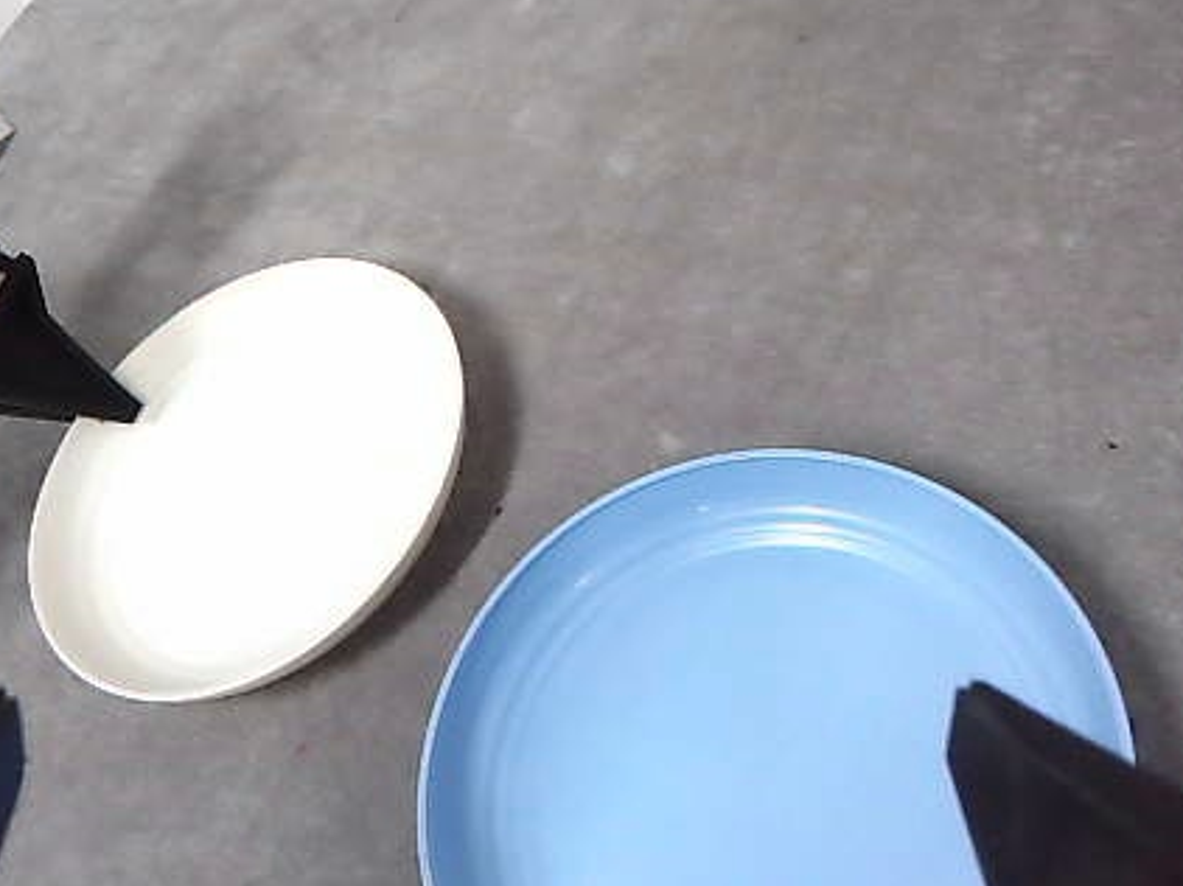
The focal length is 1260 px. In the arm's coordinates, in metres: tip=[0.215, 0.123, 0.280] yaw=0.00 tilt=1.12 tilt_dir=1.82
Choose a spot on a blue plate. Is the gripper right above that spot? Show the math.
Blue plate: at (769, 780)
Where the gripper would land: below the picture
Offset right in the picture ≈ -0.031 m
Offset up in the picture ≈ 0.099 m
Picture right, in the arm's axes = (cos(yaw), sin(yaw)) = (cos(0.00), sin(0.00)) = (1.000, 0.000)
Picture up, in the arm's axes = (-sin(yaw), cos(yaw)) = (0.000, 1.000)
Move = offset right × picture right + offset up × picture up = -0.031 × (1.000, 0.000) + 0.099 × (0.000, 1.000) = (-0.031, 0.099) m
Target = tip + move = (0.215, 0.123) + (-0.031, 0.099) = (0.184, 0.222) m
Distance to move = √((-0.031)² + 0.099²) = 0.104 m
Lined up (within 0.02 m)? 0.104 ≥ 0.02, so no
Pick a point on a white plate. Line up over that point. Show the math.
White plate: at (253, 480)
Where the gripper would land: below the picture
Offset right in the picture ≈ -0.221 m
Offset up in the picture ≈ 0.258 m
Picture right, in the arm's axes = (cos(yaw), sin(yaw)) = (cos(0.00), sin(0.00)) = (1.000, 0.000)
Picture up, in the arm's axes = (-sin(yaw), cos(yaw)) = (0.000, 1.000)
Move = offset right × picture right + offset up × picture up = -0.221 × (1.000, 0.000) + 0.258 × (0.000, 1.000) = (-0.221, 0.258) m
Target = tip + move = (0.215, 0.123) + (-0.221, 0.258) = (-0.006, 0.381) m
Distance to move = √((-0.221)² + 0.258²) = 0.340 m
Already lined up (within 0.02 m)? 0.340 ≥ 0.02, so no
